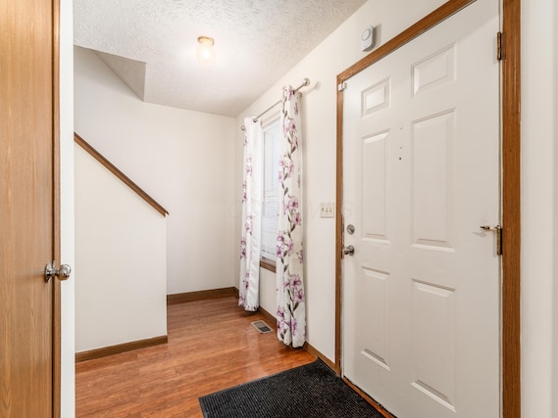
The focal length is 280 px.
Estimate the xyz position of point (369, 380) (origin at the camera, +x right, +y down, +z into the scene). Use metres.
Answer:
(0.53, 1.01, 1.65)

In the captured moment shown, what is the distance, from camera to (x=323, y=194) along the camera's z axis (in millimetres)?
2070

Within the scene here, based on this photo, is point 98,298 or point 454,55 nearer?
point 454,55

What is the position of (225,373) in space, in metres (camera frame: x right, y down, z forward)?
(-0.37, 1.13, 1.96)

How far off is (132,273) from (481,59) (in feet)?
8.52

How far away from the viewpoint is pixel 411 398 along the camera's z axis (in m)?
1.39

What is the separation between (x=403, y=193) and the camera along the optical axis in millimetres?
1440

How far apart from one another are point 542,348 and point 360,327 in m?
0.92

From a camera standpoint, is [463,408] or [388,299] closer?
[463,408]

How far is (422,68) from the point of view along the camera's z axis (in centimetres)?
134

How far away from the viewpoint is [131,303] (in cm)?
234

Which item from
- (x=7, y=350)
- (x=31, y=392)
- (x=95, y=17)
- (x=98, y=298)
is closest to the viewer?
(x=7, y=350)

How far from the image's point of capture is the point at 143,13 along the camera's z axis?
182cm

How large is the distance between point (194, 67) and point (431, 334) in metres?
2.63

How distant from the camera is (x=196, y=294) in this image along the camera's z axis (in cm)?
363

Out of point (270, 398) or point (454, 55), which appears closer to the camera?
point (454, 55)

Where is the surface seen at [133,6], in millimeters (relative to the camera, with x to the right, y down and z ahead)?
(-879, -1235, 1761)

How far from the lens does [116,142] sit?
10.9ft

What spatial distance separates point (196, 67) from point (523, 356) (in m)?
2.83

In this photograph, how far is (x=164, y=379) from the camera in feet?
6.27

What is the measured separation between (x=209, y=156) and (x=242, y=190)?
67cm

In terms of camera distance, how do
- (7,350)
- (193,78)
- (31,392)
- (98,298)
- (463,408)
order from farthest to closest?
(193,78) > (98,298) > (463,408) > (31,392) > (7,350)

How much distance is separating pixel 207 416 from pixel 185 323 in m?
1.40
